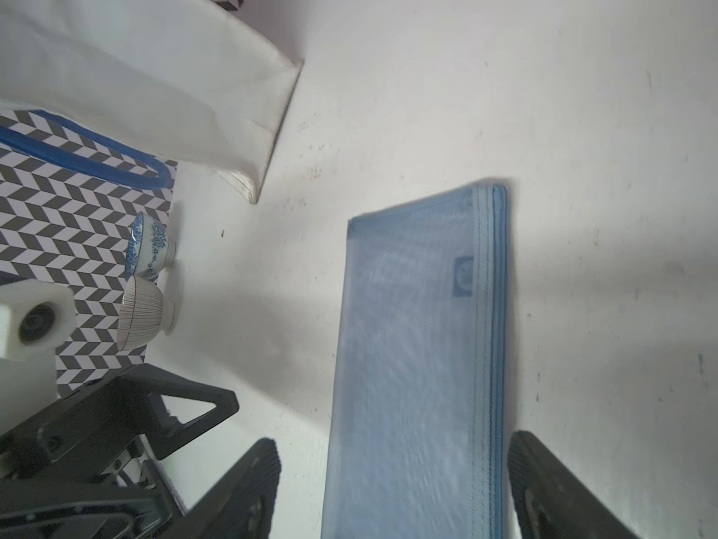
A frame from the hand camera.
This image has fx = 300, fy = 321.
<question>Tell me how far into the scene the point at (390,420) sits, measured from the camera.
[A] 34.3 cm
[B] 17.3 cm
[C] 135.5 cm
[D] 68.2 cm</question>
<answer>B</answer>
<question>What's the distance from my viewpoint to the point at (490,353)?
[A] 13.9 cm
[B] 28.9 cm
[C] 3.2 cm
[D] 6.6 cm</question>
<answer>A</answer>
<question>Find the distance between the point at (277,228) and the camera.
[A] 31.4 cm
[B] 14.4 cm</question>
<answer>A</answer>
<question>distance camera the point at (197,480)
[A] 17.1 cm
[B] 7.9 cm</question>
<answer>B</answer>
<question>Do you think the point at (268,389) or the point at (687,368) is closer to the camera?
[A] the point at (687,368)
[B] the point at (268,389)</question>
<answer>A</answer>
